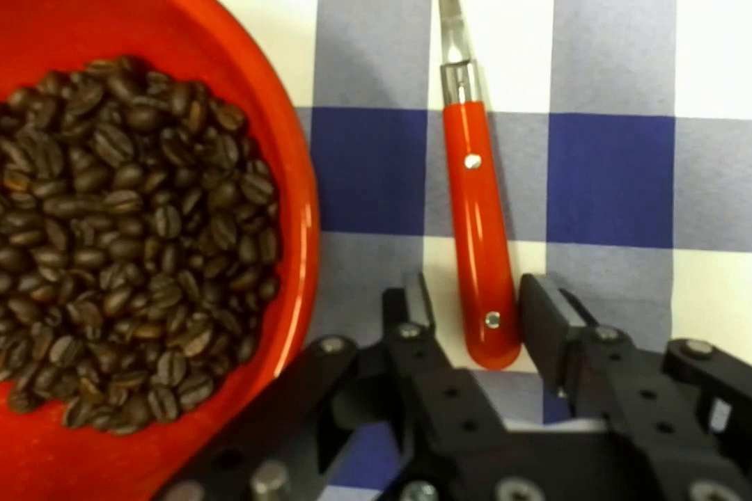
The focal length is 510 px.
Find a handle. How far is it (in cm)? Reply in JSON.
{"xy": [478, 221], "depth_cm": 15.9}
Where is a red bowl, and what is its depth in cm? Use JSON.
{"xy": [8, 456], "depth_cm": 15.3}
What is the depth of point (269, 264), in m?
0.154
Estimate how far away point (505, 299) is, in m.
0.160
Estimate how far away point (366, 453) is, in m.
0.173
